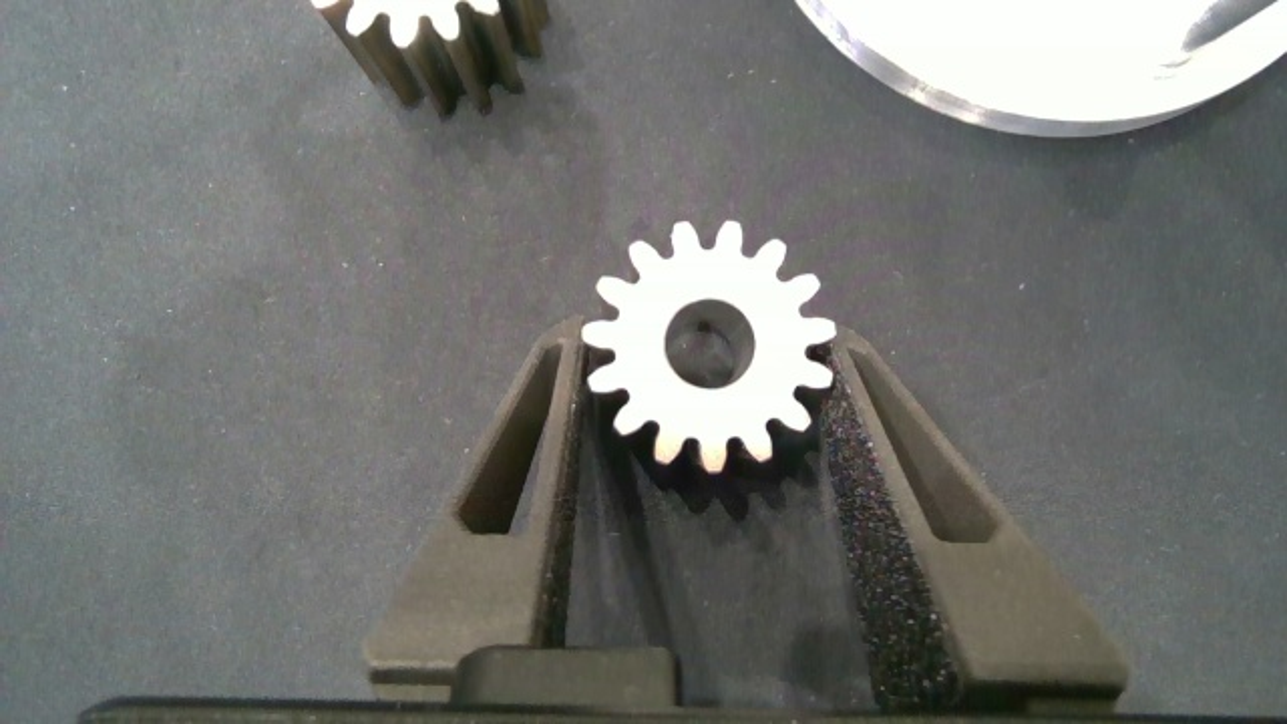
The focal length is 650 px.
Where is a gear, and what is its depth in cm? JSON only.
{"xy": [712, 292], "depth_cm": 11.1}
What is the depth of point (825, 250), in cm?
13.5
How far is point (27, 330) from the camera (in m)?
0.127
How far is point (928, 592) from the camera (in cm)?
7.2
